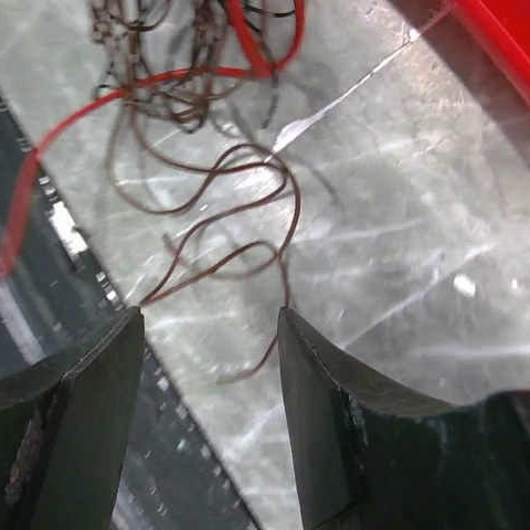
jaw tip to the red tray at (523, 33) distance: 0.12 m
